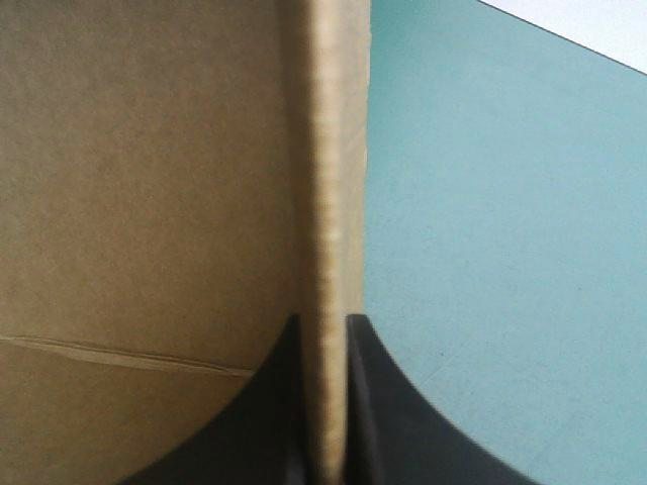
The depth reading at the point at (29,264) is 17.9 cm.
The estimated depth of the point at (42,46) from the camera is 15.6 cm.
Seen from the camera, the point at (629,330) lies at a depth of 36.9 cm.
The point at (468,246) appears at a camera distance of 38.2 cm.
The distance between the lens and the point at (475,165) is 40.4 cm.
